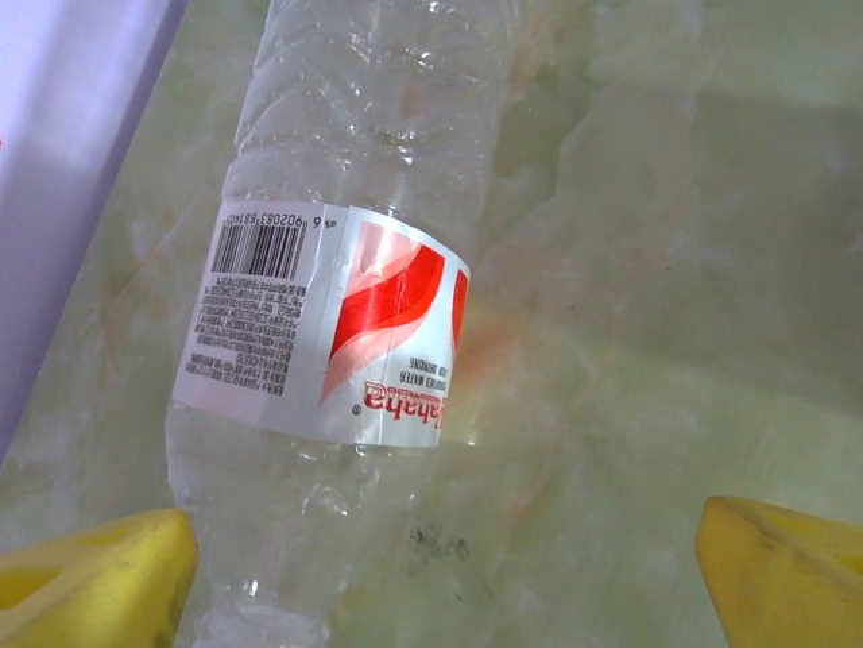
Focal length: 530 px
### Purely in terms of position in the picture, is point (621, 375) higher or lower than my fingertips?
higher

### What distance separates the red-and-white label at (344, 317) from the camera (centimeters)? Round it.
11

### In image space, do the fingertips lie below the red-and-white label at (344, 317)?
yes

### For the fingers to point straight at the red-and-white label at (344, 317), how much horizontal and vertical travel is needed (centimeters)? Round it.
2 left, then 3 up

